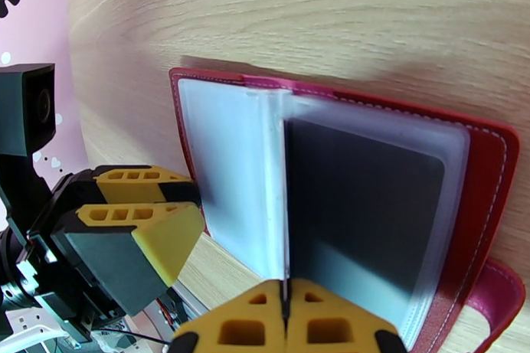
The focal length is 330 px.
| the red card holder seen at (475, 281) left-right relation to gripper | Right |
